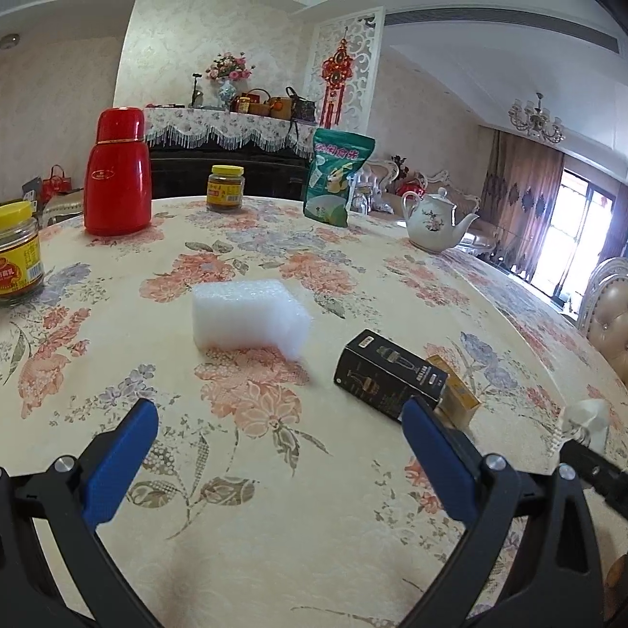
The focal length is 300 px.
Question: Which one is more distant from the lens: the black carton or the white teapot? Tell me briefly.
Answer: The more distant is the white teapot.

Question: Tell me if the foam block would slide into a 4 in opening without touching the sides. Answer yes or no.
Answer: Yes

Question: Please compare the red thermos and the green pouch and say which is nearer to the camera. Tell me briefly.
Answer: The red thermos is in front.

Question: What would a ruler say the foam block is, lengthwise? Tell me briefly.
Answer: I'd guess 3.8 in.

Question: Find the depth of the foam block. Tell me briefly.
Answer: Around 9.6 in.

